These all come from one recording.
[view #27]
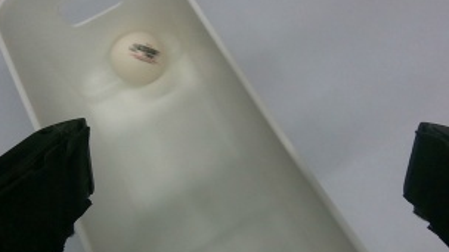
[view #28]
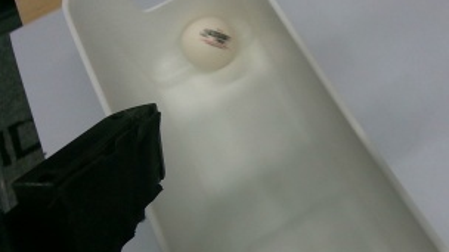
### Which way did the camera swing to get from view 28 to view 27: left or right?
right

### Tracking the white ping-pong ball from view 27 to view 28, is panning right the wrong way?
no

